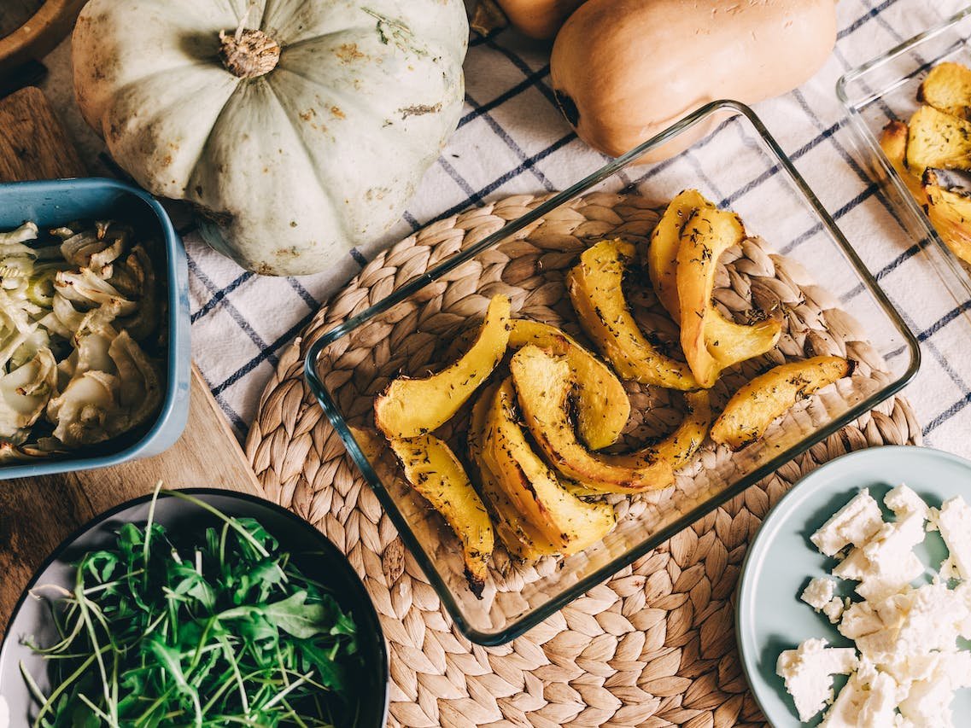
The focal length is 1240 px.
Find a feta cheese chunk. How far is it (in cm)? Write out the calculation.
Pixel: (813, 673)
Endpoints: (793, 705), (834, 647)
Apparent size = √((834 − 793)² + (705 − 647)²) = 71 px
Physical size ≈ 4.3 cm
Depth = focal length × physical size ÷ apparent size = 1240 × 4.3 ÷ 71 = 75.1 cm
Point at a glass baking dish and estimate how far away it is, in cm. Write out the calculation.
Pixel: (703, 490)
Endpoints: (383, 507), (830, 218)
Apparent size = √((830 − 383)² + (507 − 218)²) = 532 px
Physical size ≈ 32.8 cm
Depth = focal length × physical size ÷ apparent size = 1240 × 32.8 ÷ 532 = 76.5 cm
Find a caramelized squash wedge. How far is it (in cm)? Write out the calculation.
Pixel: (678, 290)
Endpoints: (674, 200), (733, 364)
Apparent size = √((733 − 674)² + (364 − 200)²) = 174 px
Physical size ≈ 10.5 cm
Depth = focal length × physical size ÷ apparent size = 1240 × 10.5 ÷ 174 = 74.8 cm
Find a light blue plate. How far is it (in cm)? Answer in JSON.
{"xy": [933, 483], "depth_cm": 77.8}
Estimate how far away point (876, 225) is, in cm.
83.8
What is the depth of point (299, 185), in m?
0.695
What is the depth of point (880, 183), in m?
0.840
